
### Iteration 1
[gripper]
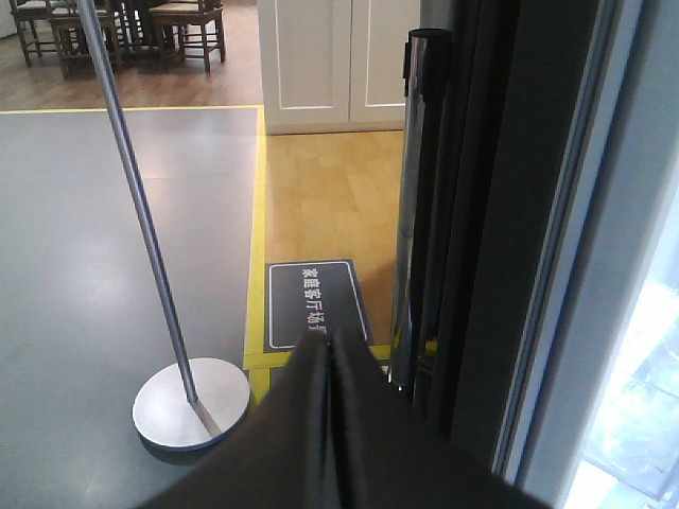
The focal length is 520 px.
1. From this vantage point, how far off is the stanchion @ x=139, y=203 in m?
0.99 meters
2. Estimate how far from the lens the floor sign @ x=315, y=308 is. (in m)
1.64 meters
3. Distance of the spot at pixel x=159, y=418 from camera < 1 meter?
No

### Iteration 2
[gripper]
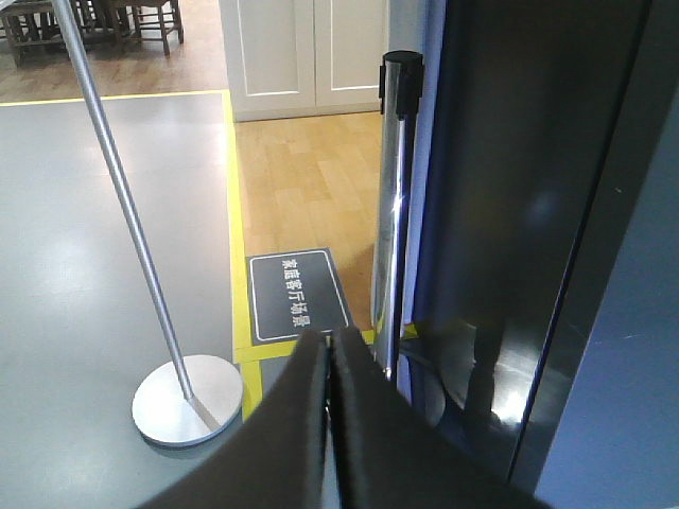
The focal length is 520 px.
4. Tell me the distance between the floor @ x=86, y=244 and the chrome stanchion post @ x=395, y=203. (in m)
1.43 meters
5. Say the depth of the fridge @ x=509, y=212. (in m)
0.90 meters
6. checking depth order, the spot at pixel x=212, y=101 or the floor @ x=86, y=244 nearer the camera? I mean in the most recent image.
The floor @ x=86, y=244
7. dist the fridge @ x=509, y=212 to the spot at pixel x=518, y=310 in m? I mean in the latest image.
0.17 meters
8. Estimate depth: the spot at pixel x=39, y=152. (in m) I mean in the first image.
2.86 meters
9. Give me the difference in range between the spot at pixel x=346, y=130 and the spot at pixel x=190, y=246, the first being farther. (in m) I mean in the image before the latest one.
1.09 meters
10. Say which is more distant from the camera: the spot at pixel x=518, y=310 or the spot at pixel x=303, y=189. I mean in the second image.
The spot at pixel x=303, y=189
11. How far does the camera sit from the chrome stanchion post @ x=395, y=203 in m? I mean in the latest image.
1.00 meters
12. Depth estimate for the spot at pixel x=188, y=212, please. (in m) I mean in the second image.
2.17 meters
